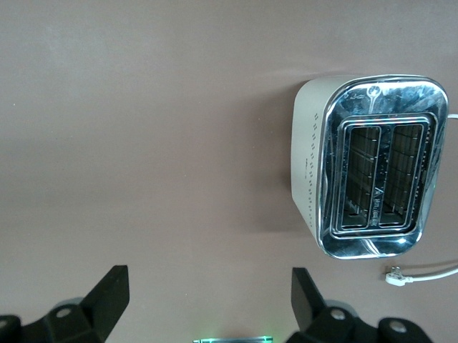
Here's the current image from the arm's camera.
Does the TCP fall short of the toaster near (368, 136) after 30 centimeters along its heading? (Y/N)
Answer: N
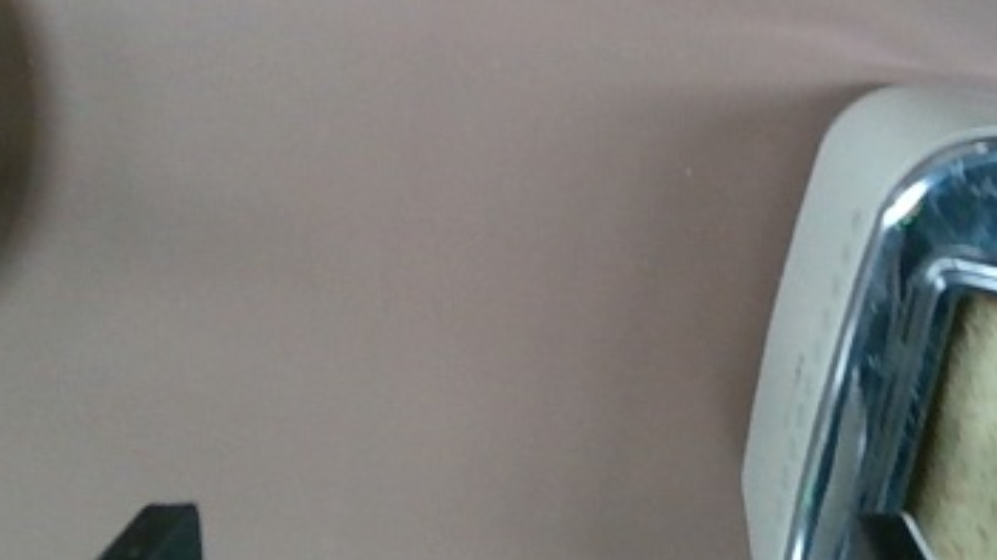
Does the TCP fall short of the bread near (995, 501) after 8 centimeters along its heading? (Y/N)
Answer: Y
